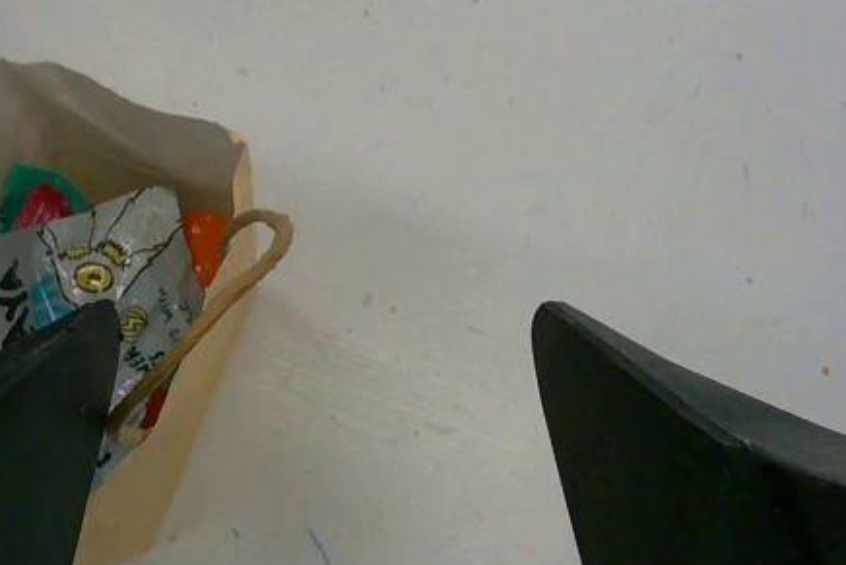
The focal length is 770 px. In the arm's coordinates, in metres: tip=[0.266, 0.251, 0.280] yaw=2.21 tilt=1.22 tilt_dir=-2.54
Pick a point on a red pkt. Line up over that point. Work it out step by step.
Red pkt: at (202, 226)
Going straight down, the gripper lands at: (290, 433)
Error right in the picture ≈ -0.037 m
Error up in the picture ≈ 0.061 m
Picture right, in the arm's axes = (cos(yaw), sin(yaw)) = (cos(2.21), sin(2.21)) = (-0.597, 0.803)
Picture up, in the arm's axes = (-sin(yaw), cos(yaw)) = (-0.803, -0.597)
Move = error right * picture right + error up * picture up = -0.037 * (-0.597, 0.803) + 0.061 * (-0.803, -0.597) = (-0.027, -0.066) m
Goal = tip + move = (0.266, 0.251) + (-0.027, -0.066) = (0.239, 0.185) m
Length of the move = sqrt((-0.027)^2 + (-0.066)^2) = 0.071 m
Lined up already (within 0.02 m)? 0.071 >= 0.02, so no
